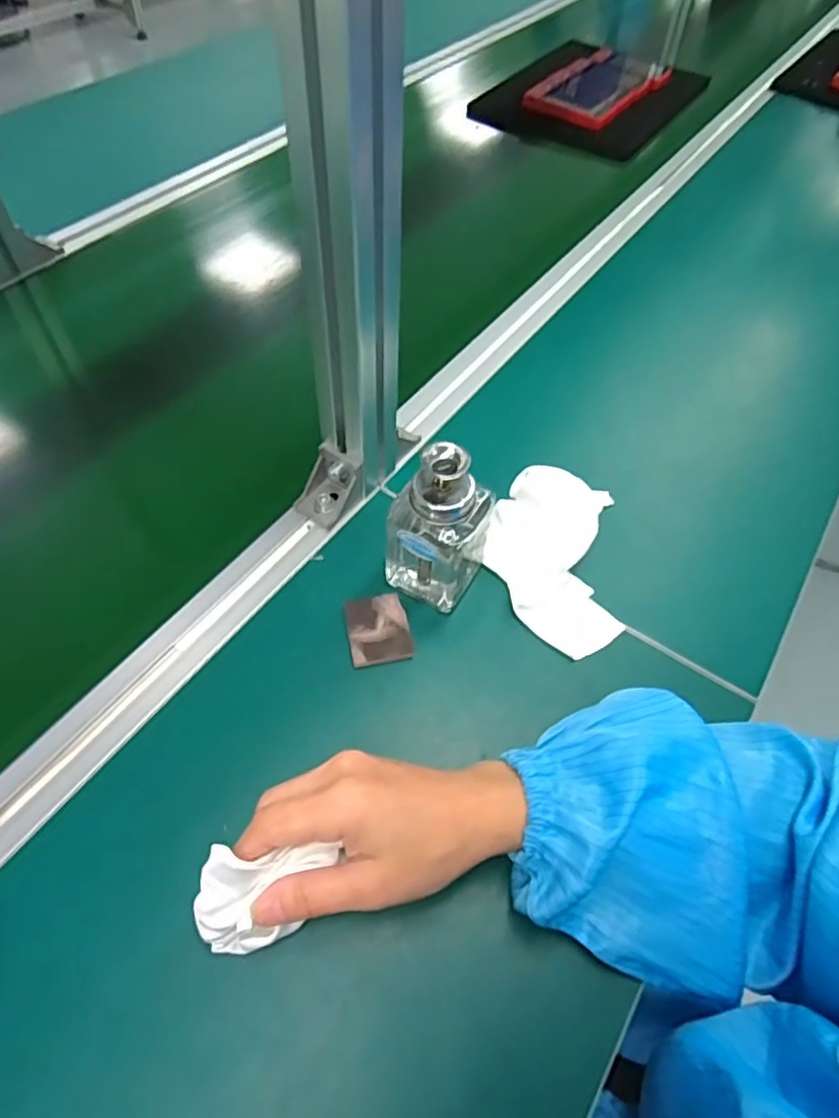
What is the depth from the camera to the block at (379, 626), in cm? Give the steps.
Edges: (371, 597), (384, 664)
Actual size parallel to the image plane ~ 4.5 cm
Apparent size = sqrt((384 - 371)**2 + (664 - 597)**2) = 68 px
Focal length ~ 630 px
Distance from the camera = focal length * actual size / apparent size = 630 * 4.5 / 68 = 41.7 cm
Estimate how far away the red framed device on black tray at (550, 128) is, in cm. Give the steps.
Edges: (467, 116), (709, 79)
Actual size parallel to the image plane ~ 35.6 cm
Apparent size = sqrt((709 - 467)**2 + (116 - 79)**2) = 245 px
Distance from the camera = focal length * actual size / apparent size = 630 * 35.6 / 245 = 91.5 cm
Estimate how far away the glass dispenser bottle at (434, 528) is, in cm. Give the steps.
Edges: (468, 452), (399, 591)
Actual size parallel to the image plane ~ 9.7 cm
Apparent size = sqrt((468 - 399)**2 + (591 - 452)**2) = 155 px
Distance from the camera = focal length * actual size / apparent size = 630 * 9.7 / 155 = 39.4 cm
